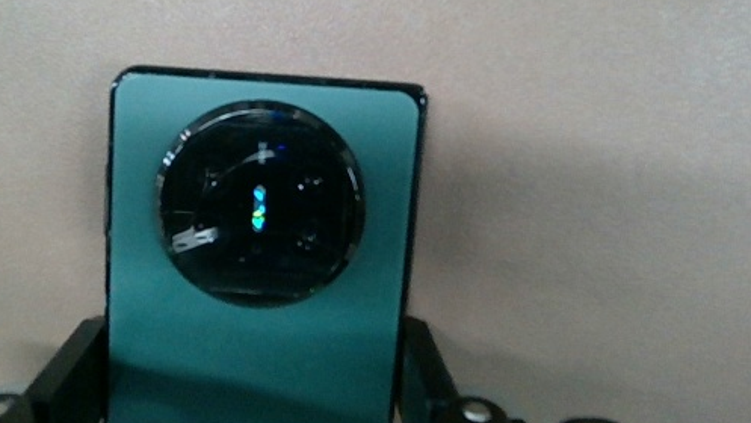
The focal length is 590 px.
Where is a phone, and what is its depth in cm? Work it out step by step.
Pixel: (265, 189)
Edges: (108, 277), (405, 292)
Size in the image = √((405 − 108)² + (292 − 277)²) = 297 px
Real size ≈ 6.9 cm
Distance = focal length × real size / size in the image = 590 × 6.9 / 297 = 13.7 cm
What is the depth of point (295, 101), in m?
0.13
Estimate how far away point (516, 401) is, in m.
0.15
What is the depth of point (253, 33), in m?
0.14
